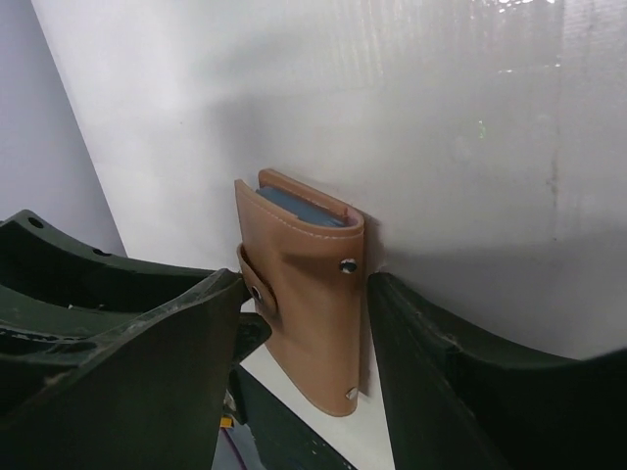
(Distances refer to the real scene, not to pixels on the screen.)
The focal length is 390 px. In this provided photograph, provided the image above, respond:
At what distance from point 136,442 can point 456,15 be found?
0.376 ft

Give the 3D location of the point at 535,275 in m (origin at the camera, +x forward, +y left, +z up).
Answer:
(0.102, -0.060, -0.011)

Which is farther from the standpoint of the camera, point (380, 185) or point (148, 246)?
point (148, 246)

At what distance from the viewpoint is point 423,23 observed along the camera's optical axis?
3.93 inches

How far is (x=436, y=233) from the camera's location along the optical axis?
0.398ft

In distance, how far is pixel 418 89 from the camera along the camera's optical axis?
108 millimetres

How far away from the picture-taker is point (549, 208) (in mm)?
93

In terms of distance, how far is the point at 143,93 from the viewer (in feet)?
0.882

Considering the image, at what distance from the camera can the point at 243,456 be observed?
17.18 inches

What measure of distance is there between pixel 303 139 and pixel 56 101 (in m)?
0.551

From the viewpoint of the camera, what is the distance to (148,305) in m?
0.193

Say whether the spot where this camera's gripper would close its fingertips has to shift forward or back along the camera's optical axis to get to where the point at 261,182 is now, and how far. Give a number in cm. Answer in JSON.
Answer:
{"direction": "forward", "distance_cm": 3.3}

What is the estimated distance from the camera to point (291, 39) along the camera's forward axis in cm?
13.8

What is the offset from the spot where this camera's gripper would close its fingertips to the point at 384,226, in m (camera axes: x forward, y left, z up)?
(-0.012, -0.028, 0.021)

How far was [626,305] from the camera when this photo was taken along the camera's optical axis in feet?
0.291

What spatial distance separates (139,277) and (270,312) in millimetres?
68

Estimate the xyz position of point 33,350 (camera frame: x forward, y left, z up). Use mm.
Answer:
(127, 94, -39)

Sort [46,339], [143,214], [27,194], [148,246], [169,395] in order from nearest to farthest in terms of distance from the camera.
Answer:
1. [169,395]
2. [46,339]
3. [143,214]
4. [148,246]
5. [27,194]

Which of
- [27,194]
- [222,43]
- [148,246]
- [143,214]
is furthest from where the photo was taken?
[27,194]

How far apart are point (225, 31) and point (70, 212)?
0.538 m

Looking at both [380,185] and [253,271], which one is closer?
[380,185]

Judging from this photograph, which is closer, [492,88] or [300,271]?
[492,88]

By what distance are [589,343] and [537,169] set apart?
4.8cm

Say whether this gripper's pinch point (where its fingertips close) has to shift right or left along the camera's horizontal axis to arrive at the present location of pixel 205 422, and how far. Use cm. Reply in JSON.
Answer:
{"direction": "left", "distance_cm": 2.5}

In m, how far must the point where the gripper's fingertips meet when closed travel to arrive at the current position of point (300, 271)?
0.005

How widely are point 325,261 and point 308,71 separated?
0.069 meters

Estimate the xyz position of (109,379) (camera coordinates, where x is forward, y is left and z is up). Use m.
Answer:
(0.053, 0.029, -0.020)
